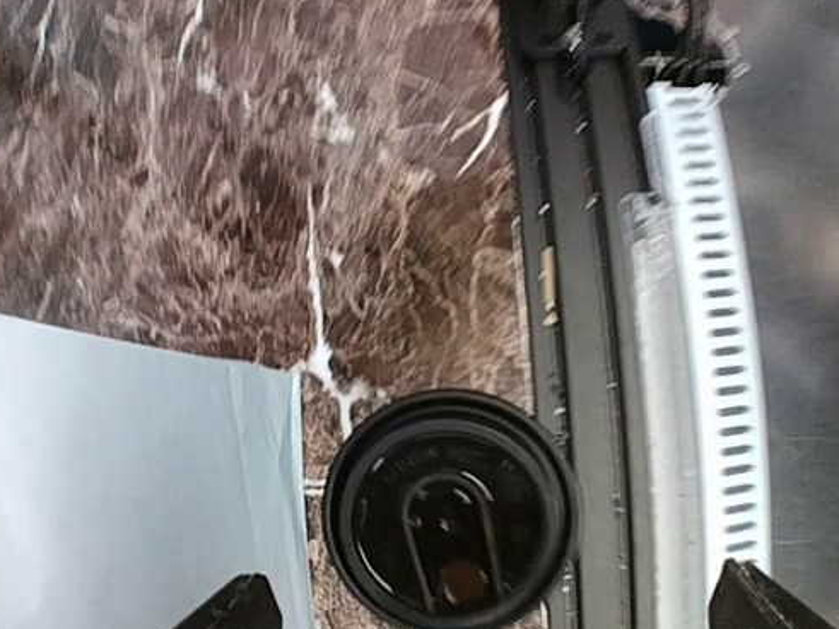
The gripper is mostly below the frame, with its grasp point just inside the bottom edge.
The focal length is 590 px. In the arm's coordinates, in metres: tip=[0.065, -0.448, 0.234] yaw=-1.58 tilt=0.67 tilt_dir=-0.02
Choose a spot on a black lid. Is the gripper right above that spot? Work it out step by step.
Black lid: at (450, 501)
Where the gripper would land: (493, 536)
Gap right in the image: about -0.013 m
Gap up in the image: about 0.012 m
Image right, in the arm's axes = (cos(yaw), sin(yaw)) = (cos(-1.58), sin(-1.58)) = (-0.009, -1.000)
Image up, in the arm's axes = (-sin(yaw), cos(yaw)) = (1.000, -0.009)
Move = gap right * image right + gap up * image up = -0.013 * (-0.009, -1.000) + 0.012 * (1.000, -0.009) = (0.012, 0.013) m
Goal = tip + move = (0.065, -0.448) + (0.012, 0.013) = (0.077, -0.435) m
Distance to move = sqrt(0.012^2 + 0.013^2) = 0.018 m
Lined up (within 0.02 m)? 0.018 < 0.02, so yes
